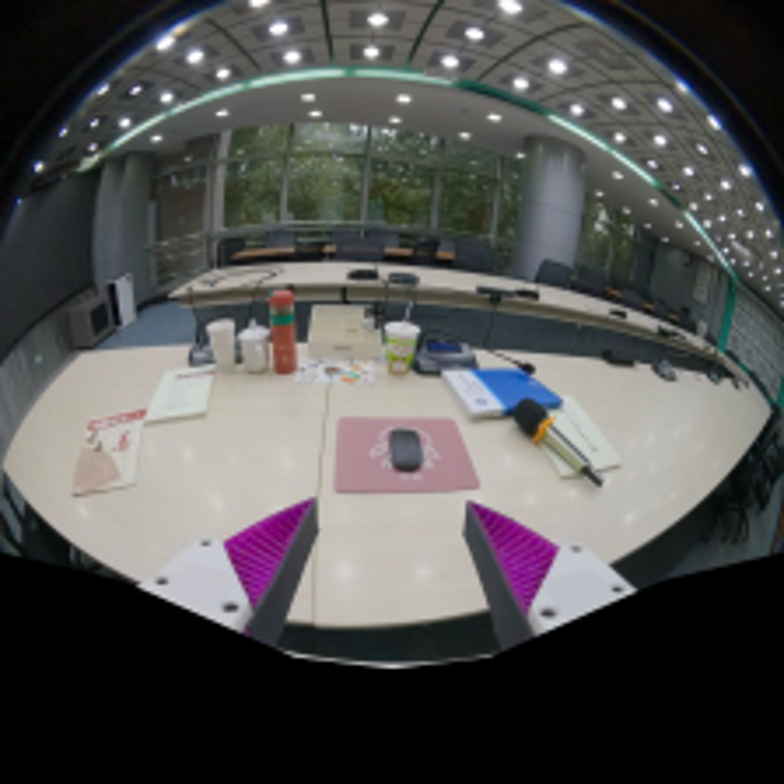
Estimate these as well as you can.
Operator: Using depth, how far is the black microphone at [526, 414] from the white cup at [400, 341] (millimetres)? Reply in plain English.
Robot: Best guess: 358 millimeters.
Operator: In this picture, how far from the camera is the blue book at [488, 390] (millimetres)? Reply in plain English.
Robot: That's 769 millimeters.
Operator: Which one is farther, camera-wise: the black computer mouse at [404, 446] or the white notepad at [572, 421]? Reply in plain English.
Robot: The white notepad lies farther out.
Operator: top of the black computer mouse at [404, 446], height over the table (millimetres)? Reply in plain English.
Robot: Its top is 19 millimeters up.
